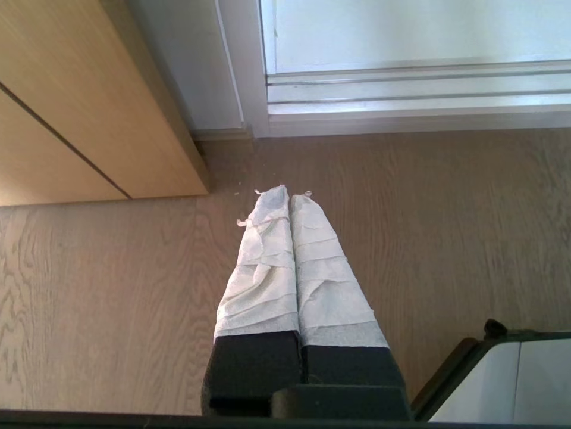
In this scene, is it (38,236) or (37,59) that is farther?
(38,236)

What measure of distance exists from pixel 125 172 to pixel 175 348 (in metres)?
0.329

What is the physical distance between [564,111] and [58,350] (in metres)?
1.060

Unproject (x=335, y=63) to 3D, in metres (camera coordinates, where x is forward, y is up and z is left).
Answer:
(0.782, 0.299, -0.097)

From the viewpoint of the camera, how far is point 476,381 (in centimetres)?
43.6

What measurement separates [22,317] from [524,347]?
813mm

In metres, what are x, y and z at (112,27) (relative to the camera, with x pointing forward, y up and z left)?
(0.337, 0.169, 0.157)

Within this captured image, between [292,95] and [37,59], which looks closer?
[37,59]

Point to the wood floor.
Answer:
[45, 298]

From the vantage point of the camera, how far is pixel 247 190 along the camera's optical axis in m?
0.779

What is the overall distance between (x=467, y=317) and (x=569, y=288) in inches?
7.43

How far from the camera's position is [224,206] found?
77.0 centimetres

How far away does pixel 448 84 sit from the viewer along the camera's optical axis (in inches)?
30.30

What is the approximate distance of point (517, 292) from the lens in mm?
726

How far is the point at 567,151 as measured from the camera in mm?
812

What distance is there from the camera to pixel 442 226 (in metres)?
0.761

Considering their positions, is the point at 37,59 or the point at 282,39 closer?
the point at 37,59

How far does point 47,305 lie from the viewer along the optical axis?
27.90 inches
